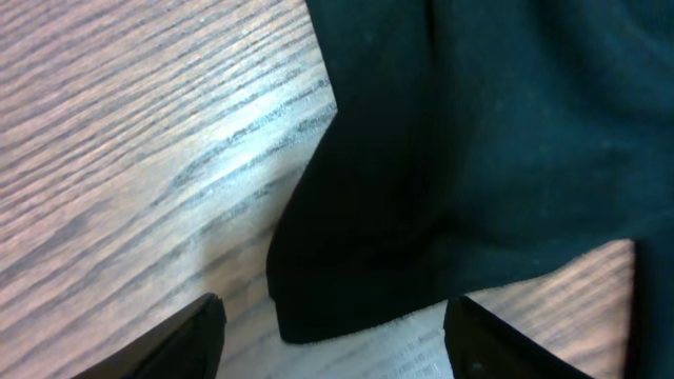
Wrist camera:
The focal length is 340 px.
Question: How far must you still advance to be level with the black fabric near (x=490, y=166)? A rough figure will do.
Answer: 0.03 metres

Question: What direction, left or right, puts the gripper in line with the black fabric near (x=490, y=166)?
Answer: right

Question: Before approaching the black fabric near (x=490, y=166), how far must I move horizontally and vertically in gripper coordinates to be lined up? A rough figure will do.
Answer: 0.05 metres to the right; 0.03 metres up

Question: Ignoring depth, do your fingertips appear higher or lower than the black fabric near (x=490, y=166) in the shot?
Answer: lower

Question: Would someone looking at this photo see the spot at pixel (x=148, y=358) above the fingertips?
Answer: no

